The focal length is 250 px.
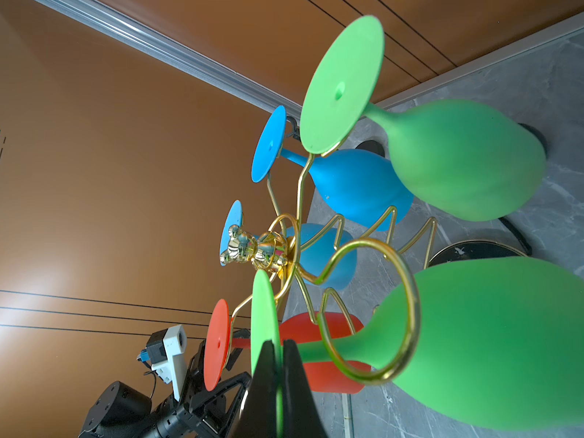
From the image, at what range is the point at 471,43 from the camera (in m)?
0.408

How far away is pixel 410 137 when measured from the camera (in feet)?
0.565

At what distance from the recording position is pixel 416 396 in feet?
0.412

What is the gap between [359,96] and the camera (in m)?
0.131

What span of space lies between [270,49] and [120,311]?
715 mm

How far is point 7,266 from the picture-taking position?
1.732 feet

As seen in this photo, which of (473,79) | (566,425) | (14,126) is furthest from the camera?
(14,126)

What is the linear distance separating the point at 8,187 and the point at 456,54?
37.01 inches

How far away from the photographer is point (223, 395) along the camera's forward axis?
0.345m

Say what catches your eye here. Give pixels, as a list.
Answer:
- gold ring [411, 288]
- stem [337, 350]

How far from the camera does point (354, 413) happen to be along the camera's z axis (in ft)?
1.491

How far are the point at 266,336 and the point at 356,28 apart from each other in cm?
16.1

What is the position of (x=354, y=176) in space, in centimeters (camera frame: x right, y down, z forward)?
(6.5, -4.2, 26.0)

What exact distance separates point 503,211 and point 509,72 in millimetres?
283

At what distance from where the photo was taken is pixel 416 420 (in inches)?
14.25

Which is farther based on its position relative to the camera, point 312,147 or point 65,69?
point 65,69

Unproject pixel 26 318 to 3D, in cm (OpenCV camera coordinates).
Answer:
(-62.2, 21.7, 55.1)

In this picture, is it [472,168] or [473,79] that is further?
[473,79]
